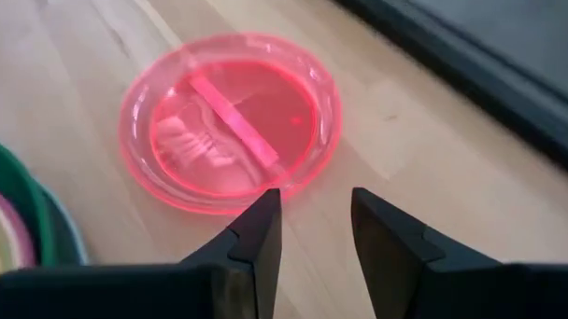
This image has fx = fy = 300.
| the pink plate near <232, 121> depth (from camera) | 22.6 centimeters |
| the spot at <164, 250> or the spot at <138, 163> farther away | the spot at <138, 163> |
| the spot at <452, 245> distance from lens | 6.6 centimeters |
